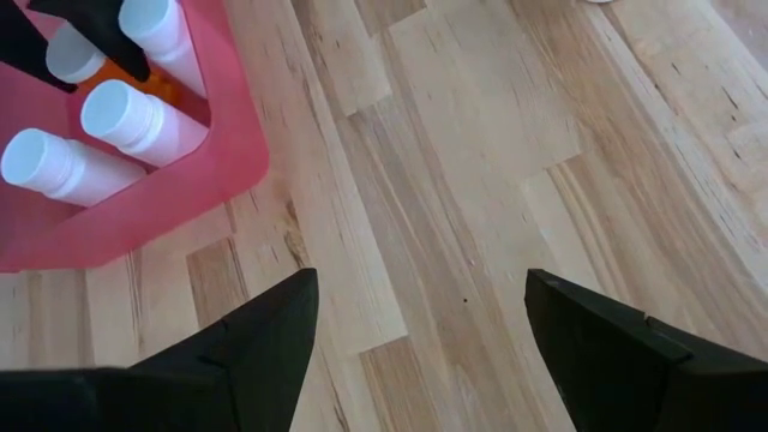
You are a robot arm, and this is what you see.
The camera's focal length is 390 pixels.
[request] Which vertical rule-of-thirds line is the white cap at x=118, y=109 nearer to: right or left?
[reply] left
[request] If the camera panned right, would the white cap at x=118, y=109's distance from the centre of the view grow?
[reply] yes
